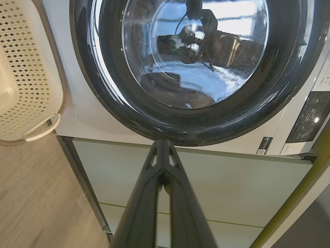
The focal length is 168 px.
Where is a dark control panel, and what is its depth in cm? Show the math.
Location: (313, 115)
Edge pixels: (297, 142), (326, 91)
Size in the image = sqrt((326 - 297)^2 + (142 - 91)^2) = 59 px
Physical size: about 14.5 cm
Distance from the camera = focal length * physical size / size in the image = 168 * 14.5 / 59 = 41.3 cm
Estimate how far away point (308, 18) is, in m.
0.278
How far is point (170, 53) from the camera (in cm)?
38.2
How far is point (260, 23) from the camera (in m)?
0.316
